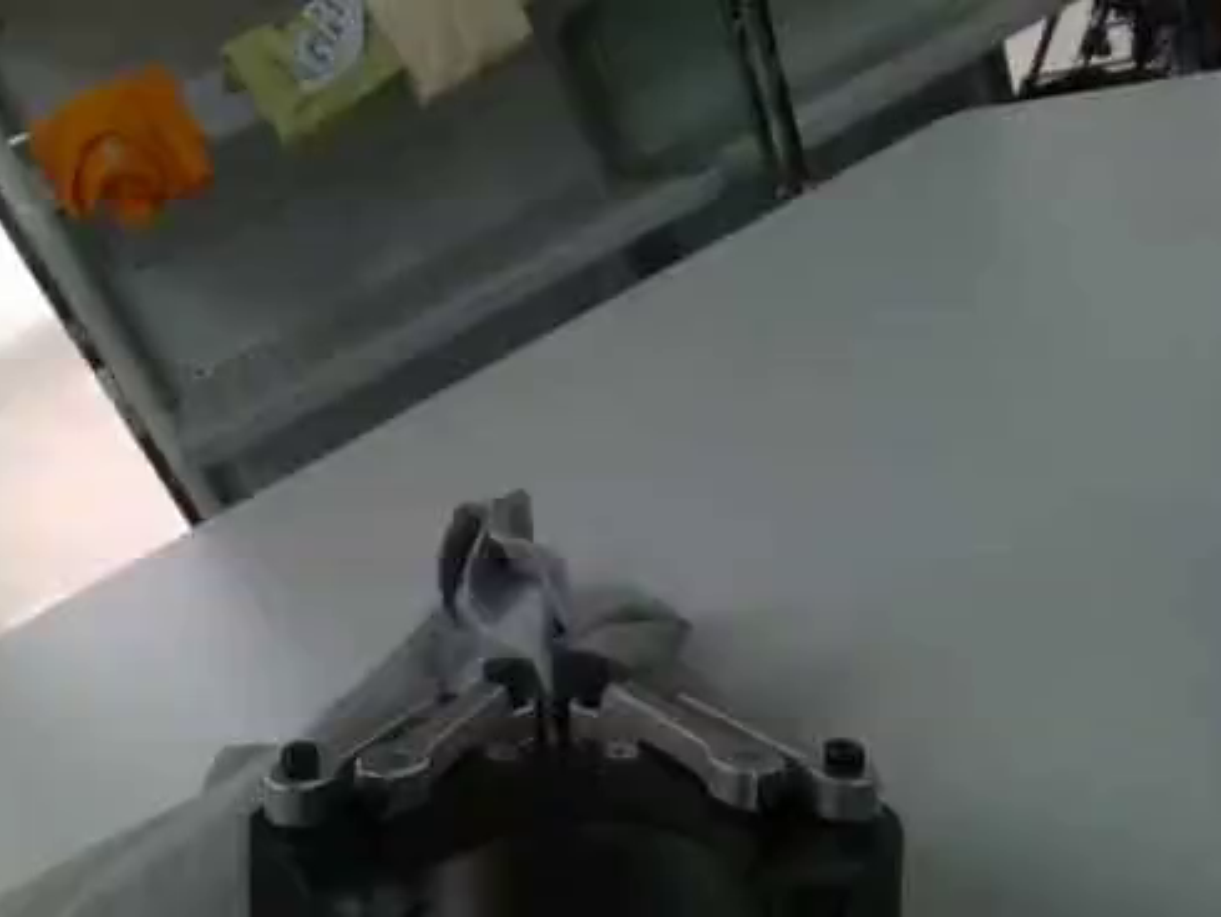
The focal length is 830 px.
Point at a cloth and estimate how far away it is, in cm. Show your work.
Pixel: (120, 148)
Opposite edges: (55, 193), (189, 115)
Span in pixels = sqrt((189 - 55)**2 + (193 - 115)**2) = 155 px
Physical span ~ 18.4 cm
Depth = focal length * physical span / span in pixels = 830 * 18.4 / 155 = 98.5 cm
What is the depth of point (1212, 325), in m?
0.327
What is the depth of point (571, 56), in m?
1.493
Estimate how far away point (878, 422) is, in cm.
36.6
